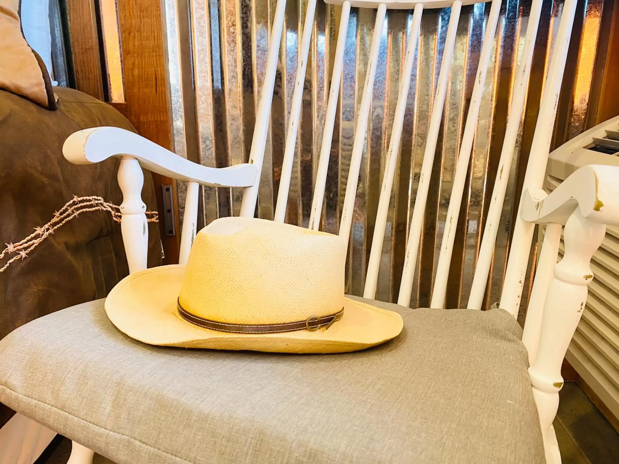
Comparing how far the creased hat crown near (263, 273) and the white chair spindle near (393, 156) are from the camera, the farther is the white chair spindle.
In terms of distance to the camera, between the straw cowboy hat and the spot at (138, 90) the larger belongs to the spot at (138, 90).
Of the pair the spot at (225, 108) and the hat brim, the one farther out is the spot at (225, 108).
In camera coordinates, the curved armrest near (150, 157) has a depth of 724 millimetres.
The camera sees the spot at (489, 324) at a depth of 715 millimetres.
